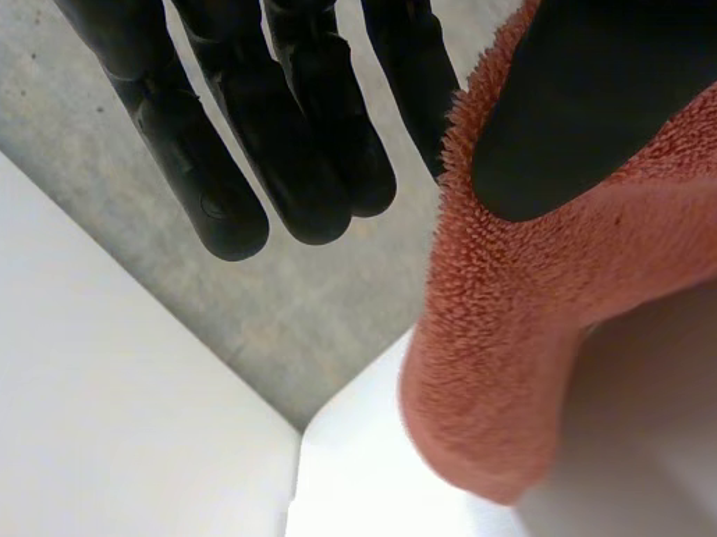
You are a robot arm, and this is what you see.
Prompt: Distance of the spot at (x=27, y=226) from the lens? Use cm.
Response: 60.9 centimeters

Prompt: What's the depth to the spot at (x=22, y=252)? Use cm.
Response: 57.5 centimeters

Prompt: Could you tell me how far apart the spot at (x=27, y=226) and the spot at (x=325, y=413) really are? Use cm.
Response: 41.9 centimeters

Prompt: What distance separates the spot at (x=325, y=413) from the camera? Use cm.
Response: 73.5 centimeters

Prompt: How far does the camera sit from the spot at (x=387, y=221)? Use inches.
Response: 27.9 inches

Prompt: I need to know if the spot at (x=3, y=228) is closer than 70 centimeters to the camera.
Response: yes

